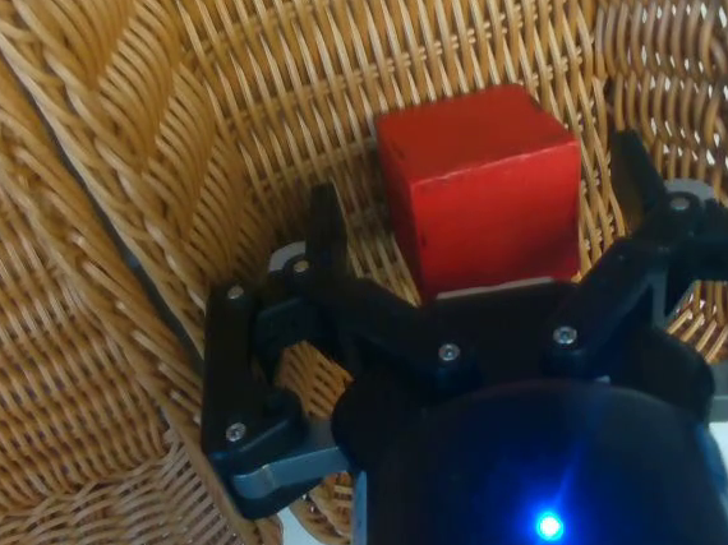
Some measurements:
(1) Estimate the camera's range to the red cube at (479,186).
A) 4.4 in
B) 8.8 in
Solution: B
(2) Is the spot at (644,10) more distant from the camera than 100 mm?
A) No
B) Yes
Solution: B
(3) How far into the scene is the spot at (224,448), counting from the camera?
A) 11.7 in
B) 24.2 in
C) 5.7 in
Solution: C
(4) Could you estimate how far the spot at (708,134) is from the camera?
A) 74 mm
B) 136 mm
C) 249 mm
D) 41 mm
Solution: C
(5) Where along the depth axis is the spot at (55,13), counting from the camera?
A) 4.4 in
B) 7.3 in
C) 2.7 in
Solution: B
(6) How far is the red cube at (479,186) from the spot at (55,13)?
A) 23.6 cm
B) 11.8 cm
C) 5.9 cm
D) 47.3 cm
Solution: B
